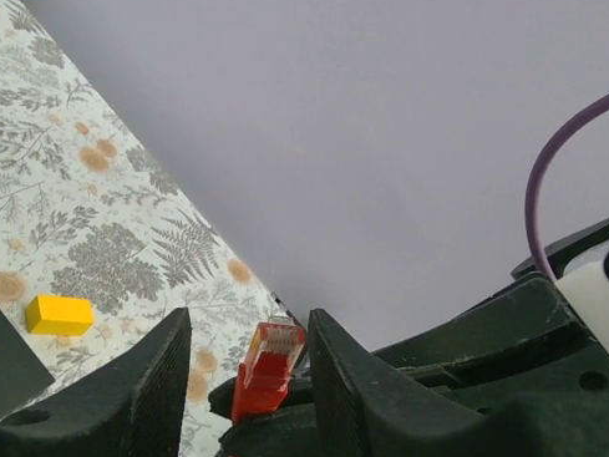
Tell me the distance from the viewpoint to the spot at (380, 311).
~31.4 in
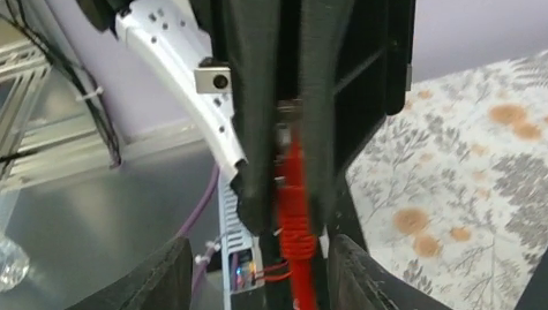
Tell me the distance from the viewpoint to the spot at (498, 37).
~31.0 in
